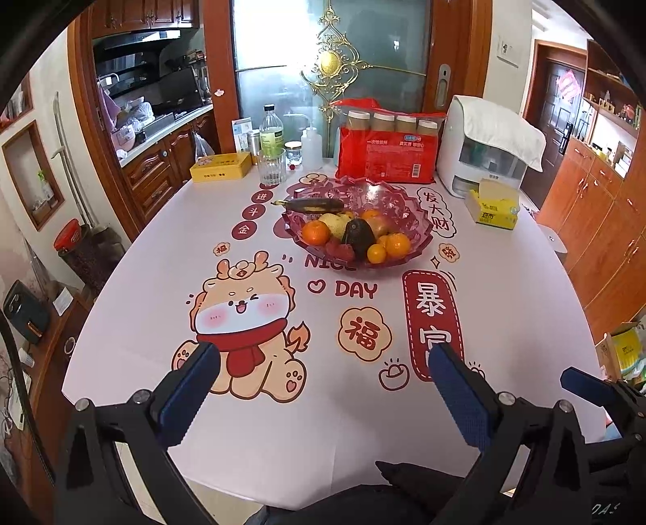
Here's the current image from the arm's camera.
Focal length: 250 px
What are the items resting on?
A table with a pale, cartoon-printed cover
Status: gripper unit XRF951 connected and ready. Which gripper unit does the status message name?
XRF951
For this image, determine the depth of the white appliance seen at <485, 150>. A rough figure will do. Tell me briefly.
In camera coordinates, the white appliance seen at <485, 150> has a depth of 0.50 metres.
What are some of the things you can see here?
There is a bowl of fruit, a clear bottle with a green label, a red bag, yellow boxes and a white appliance with a cloth on top.
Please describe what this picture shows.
A wide-angle view of a room at home shows dark gripper arms in front of a table that holds fruit and other household items, with wooden cabinets around it.
